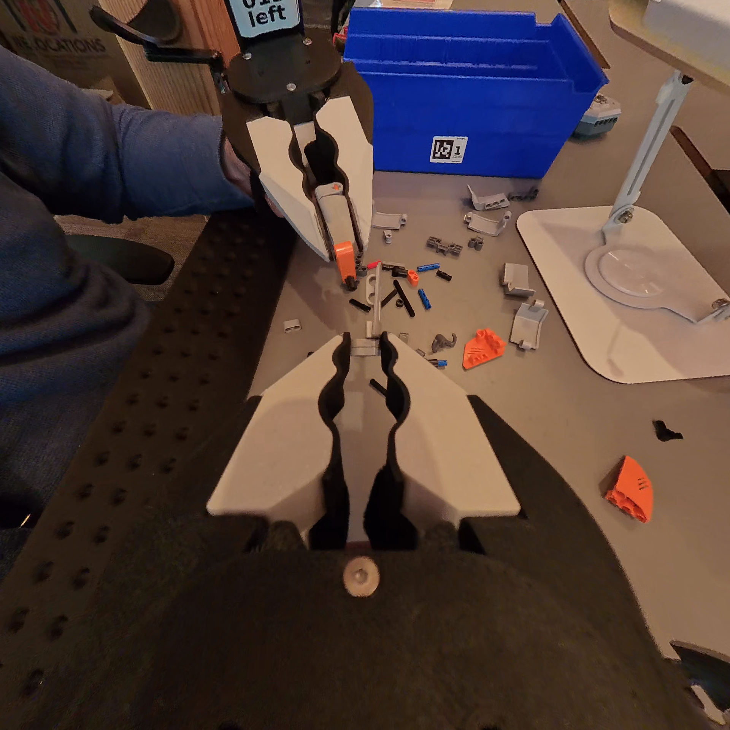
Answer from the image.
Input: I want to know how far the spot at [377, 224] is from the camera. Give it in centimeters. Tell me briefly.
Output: It's roughly 35.2 centimeters from the lens.
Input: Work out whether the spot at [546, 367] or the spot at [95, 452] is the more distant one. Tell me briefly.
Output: The spot at [546, 367] is further.
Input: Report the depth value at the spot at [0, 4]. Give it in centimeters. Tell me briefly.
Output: Roughly 174.1 centimeters.
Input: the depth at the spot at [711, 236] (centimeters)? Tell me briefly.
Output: Its depth is about 34.5 centimeters.
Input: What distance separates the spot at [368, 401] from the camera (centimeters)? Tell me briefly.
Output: Estimated at 25.0 centimeters.
